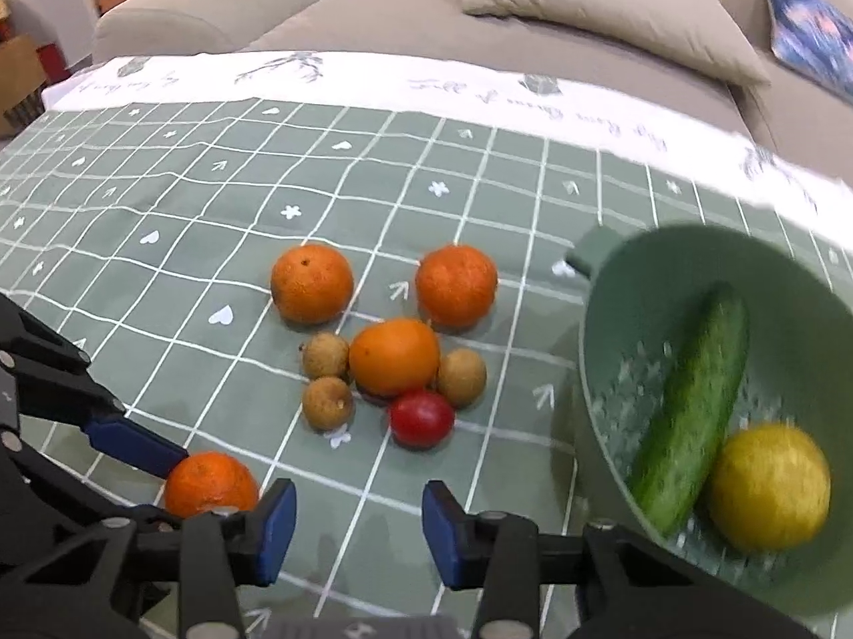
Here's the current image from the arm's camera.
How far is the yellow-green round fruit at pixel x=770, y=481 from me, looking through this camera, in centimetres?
15.7 centimetres.
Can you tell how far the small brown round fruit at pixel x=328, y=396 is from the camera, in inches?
9.4 inches.
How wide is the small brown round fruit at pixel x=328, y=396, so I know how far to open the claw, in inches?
1.0 inches.
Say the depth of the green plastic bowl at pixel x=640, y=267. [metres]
0.212 metres.
